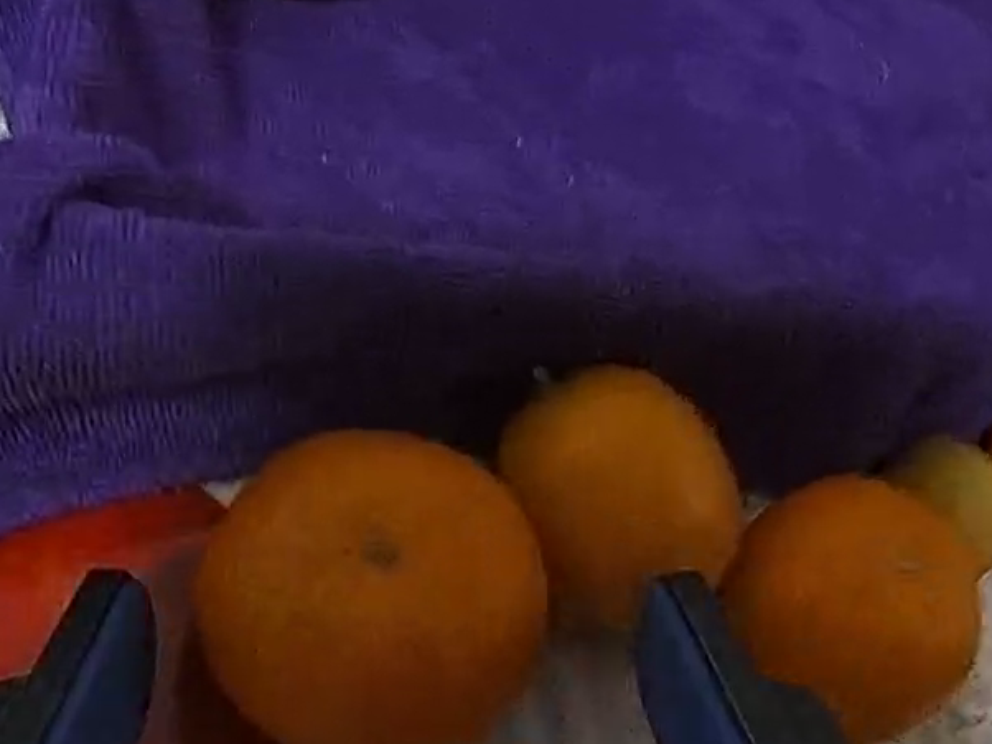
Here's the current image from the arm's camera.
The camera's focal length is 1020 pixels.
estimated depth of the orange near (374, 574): 10.7 cm.
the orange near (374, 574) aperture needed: 4.0 cm.
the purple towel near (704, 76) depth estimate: 21.2 cm.
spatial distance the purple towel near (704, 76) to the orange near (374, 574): 15.1 cm.
